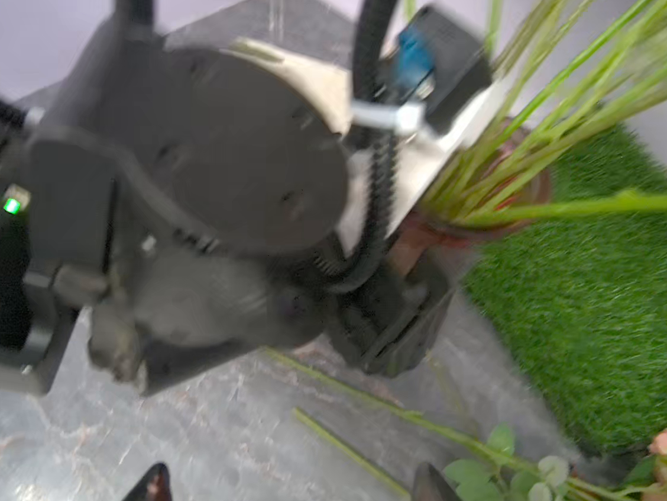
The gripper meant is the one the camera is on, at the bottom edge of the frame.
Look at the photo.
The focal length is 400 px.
(1) How big is the gap between the gripper tips and the stem at pixel [306, 418]? In inches, please. Roughly is fine. Spell it out.
Solution: Eleven inches.
